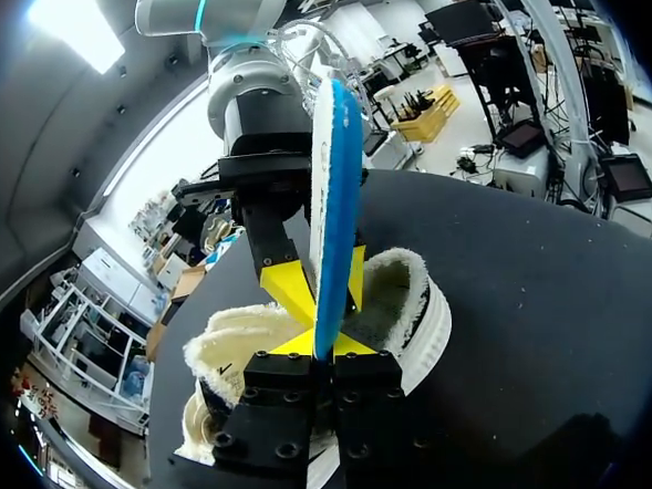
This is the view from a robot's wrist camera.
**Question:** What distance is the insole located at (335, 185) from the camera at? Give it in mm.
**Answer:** 59

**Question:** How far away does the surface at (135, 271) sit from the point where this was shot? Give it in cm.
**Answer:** 332.7

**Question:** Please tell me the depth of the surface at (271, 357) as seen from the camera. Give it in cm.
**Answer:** 8.2

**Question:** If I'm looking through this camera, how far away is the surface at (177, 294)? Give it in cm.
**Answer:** 116.7

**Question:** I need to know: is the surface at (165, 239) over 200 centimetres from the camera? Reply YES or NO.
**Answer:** YES

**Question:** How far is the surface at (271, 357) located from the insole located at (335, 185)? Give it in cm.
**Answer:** 6.8

